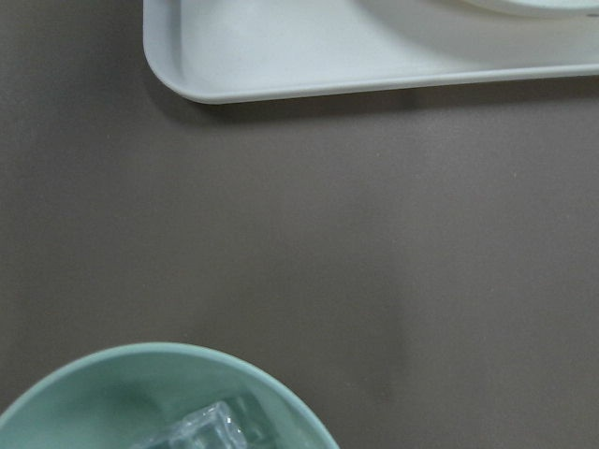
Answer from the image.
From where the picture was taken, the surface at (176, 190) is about 208 mm away.
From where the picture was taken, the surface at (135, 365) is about 169 mm away.
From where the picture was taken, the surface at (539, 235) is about 199 mm away.
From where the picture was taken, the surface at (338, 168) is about 208 mm away.
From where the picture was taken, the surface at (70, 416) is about 167 mm away.
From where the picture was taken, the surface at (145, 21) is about 218 mm away.
